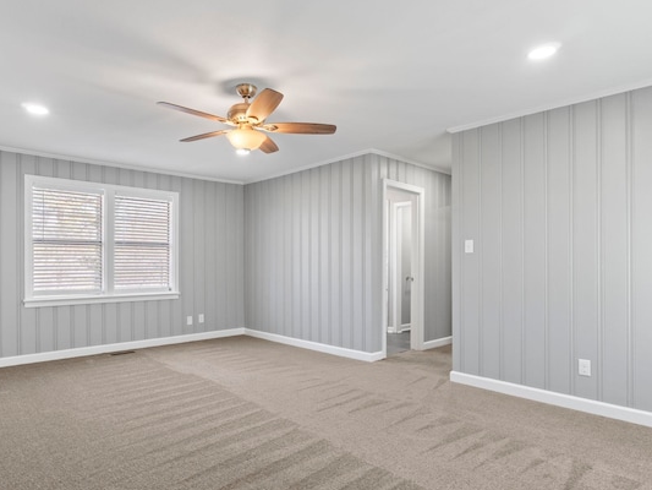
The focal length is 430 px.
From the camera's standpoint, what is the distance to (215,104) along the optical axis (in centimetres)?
352

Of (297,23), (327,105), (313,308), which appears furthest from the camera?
(313,308)

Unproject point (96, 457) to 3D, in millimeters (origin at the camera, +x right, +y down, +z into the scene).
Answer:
(-1389, 1281, 2501)

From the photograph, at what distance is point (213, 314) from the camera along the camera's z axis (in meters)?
6.57

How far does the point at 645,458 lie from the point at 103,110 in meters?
4.63

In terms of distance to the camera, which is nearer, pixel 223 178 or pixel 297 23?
pixel 297 23

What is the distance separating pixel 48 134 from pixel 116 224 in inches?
64.3

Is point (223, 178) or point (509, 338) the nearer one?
point (509, 338)

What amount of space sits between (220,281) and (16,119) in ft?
11.7

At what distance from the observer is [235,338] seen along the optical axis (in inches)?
255

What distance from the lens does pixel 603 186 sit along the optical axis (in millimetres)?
3480

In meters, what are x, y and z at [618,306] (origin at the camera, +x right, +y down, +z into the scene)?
(2.20, 0.47, 3.39)

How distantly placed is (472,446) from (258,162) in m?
4.11

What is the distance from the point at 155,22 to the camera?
228cm

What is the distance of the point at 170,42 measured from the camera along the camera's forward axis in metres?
2.49

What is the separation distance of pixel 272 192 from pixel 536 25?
4.53 metres

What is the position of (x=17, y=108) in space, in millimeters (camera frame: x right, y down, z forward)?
(-2615, -1156, 3501)

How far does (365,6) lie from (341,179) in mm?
3308

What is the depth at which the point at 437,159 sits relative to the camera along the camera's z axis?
5643 millimetres

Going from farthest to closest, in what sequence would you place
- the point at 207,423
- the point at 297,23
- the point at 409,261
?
1. the point at 409,261
2. the point at 207,423
3. the point at 297,23

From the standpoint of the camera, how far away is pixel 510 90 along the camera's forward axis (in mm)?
3382

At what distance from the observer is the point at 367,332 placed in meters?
5.17

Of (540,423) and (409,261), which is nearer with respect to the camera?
(540,423)
